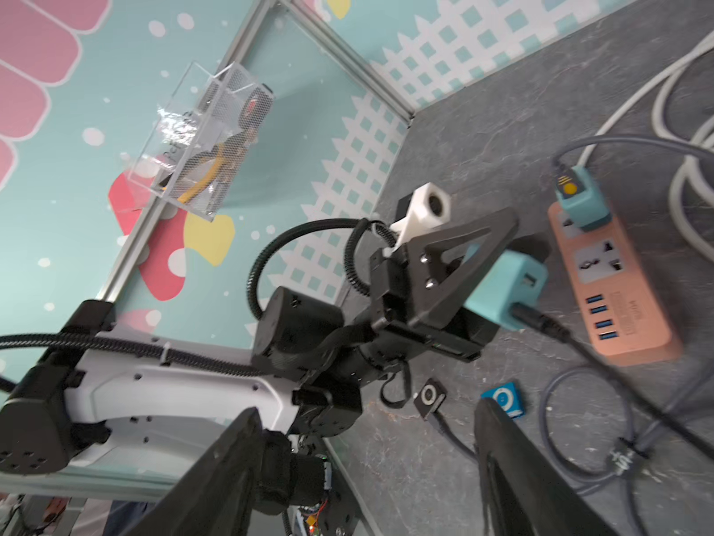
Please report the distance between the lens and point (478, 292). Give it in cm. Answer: 18.2 centimeters or so.
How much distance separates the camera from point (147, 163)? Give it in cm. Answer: About 55.3 centimeters.
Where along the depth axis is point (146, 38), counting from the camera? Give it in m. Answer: Roughly 0.570 meters.
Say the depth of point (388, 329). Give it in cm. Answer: 20.5 centimeters from the camera.
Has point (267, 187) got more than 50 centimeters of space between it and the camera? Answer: yes
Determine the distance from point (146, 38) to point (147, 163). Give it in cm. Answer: roughly 23.3 centimeters
